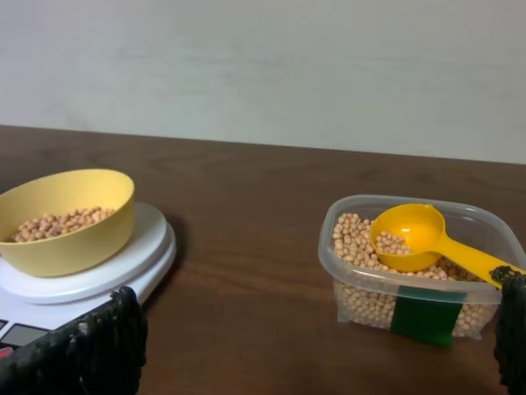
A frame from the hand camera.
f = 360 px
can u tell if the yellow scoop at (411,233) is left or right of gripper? With respect to the fingers, the yellow scoop at (411,233) is located on the right.
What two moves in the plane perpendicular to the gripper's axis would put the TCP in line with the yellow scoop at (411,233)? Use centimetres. To line the gripper up with the yellow scoop at (411,233) in its own frame, it should move 8.8 centimetres right and 9.5 centimetres down.
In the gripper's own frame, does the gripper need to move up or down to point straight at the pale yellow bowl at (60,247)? In the end effector's frame, pointing straight at the pale yellow bowl at (60,247) requires the gripper to move down.
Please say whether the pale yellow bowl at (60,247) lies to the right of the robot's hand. Nope
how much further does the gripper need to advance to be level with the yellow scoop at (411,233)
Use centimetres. The gripper's remaining advance to be level with the yellow scoop at (411,233) is 21.0 centimetres.
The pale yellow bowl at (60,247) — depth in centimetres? The distance between the lens and the pale yellow bowl at (60,247) is 26.1 centimetres.
